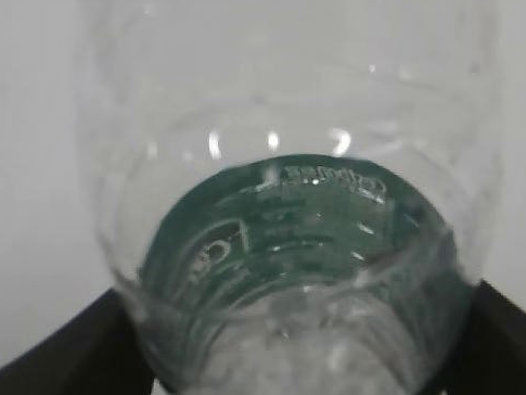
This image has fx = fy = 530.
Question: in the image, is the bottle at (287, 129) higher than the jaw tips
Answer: Yes.

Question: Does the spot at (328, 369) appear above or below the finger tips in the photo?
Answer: Below.

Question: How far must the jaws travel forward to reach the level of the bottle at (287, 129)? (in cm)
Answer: 14.8 cm forward.

